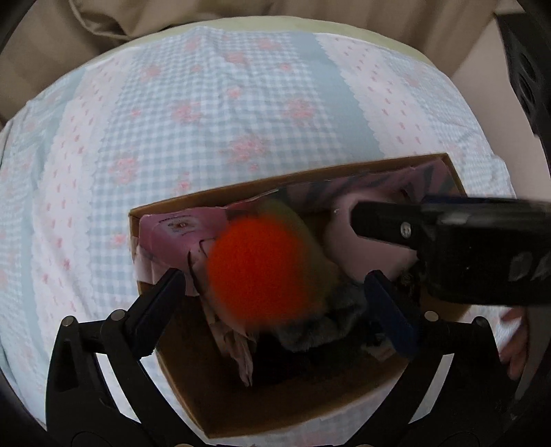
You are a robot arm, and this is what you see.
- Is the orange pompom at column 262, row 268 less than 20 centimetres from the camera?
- yes
